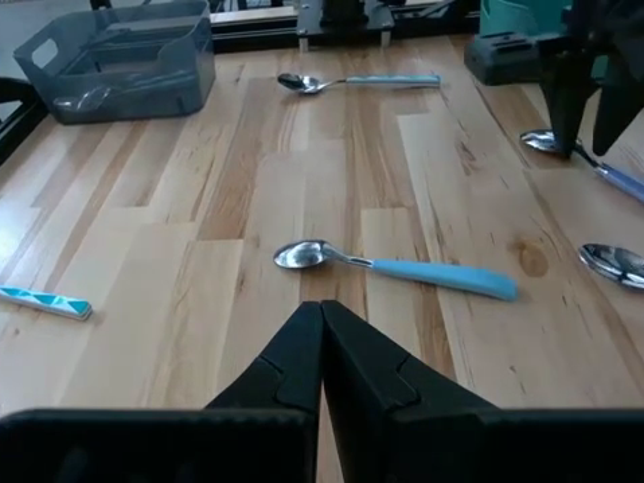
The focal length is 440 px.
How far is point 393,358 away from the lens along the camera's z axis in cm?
7.4

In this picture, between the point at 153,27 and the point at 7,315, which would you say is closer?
the point at 7,315

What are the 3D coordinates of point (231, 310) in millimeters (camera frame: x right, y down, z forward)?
(-59, 44, 277)

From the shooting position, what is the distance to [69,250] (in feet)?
1.065

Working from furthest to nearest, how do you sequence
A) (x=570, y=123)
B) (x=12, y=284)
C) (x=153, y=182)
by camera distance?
(x=153, y=182), (x=570, y=123), (x=12, y=284)

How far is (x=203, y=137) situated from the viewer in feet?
1.428

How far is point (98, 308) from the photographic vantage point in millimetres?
282

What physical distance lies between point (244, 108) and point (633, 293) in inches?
15.04

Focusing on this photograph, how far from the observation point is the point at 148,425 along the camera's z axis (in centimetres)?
3.3

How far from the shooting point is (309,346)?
78 millimetres

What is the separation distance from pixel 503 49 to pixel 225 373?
272mm

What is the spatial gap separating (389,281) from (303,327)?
0.684 ft

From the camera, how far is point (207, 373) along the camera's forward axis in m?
0.246

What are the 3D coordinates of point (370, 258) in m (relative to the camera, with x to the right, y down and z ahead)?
(0.033, 0.012, 0.305)

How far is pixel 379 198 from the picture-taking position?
0.352 m

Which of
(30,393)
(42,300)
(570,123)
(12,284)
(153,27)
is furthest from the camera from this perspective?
(153,27)

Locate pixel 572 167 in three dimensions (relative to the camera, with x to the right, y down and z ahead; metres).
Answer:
(0.200, -0.059, 0.368)

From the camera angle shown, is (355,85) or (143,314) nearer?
(143,314)

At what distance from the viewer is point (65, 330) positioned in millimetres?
270

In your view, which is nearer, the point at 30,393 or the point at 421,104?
the point at 30,393

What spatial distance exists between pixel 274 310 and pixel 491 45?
0.227m

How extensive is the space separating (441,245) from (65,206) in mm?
317

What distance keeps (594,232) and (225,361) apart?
0.263 meters
